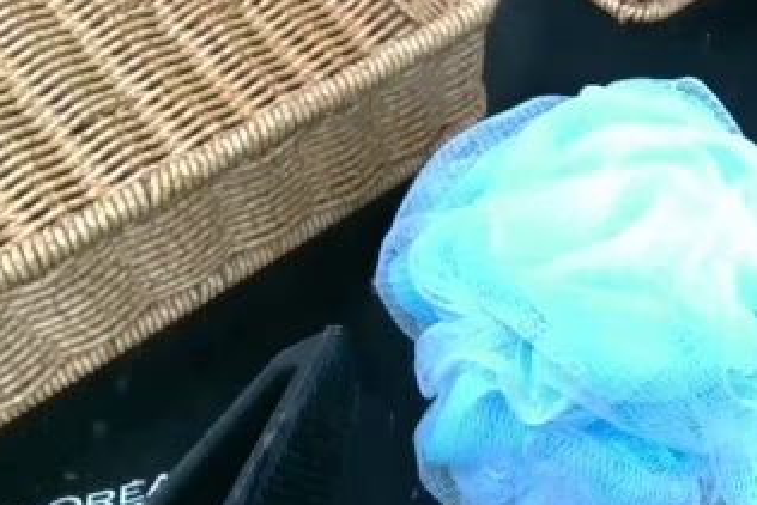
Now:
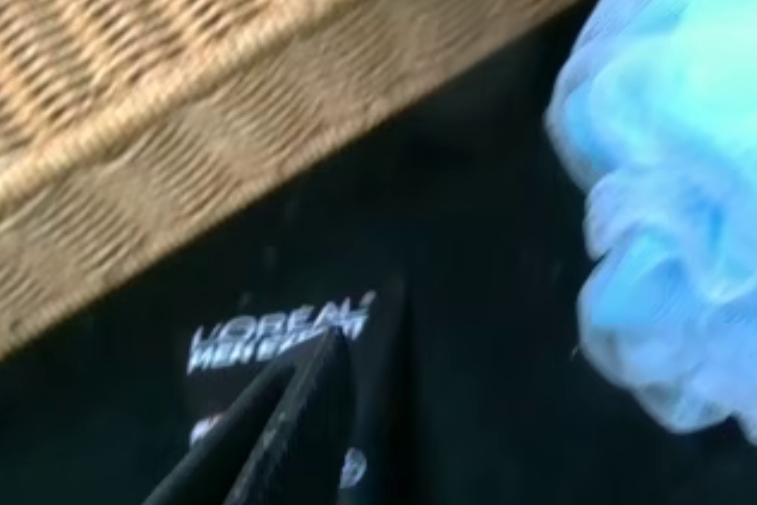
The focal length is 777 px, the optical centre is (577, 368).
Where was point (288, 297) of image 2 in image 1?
[118, 474]
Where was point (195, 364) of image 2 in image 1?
out of view
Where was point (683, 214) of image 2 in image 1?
[499, 350]
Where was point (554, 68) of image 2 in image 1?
[377, 240]
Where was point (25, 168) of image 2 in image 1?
out of view
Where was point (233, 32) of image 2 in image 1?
[68, 218]
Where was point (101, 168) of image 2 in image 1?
out of view
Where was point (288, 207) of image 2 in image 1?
[118, 382]
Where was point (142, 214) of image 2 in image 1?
out of view
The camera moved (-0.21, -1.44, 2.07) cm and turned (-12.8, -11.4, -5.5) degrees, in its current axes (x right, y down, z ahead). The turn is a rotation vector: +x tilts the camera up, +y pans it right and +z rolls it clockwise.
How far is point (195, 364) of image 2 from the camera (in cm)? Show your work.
In image 1: out of view, so can't triangulate
Depth by eye ≈ 24.0 cm
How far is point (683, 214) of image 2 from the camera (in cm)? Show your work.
In image 1: (499, 350)
Lens distortion: small
With the camera's turn undone = (499, 350) rotated by (12.8, 11.4, 5.5) degrees = (665, 172)
Parallax in y = 172 - 214 = -42 px
Pixels from centre = 172 - 368 = -196 px
Depth = (focal length * move down - pixels from centre * move ahead) / parallax = (777 * (-1.44) - (-196) * 2.07) / (-42) = (-1118.88 - (-405.72)) / (-42) = -713.16 / (-42) = 17.0 cm
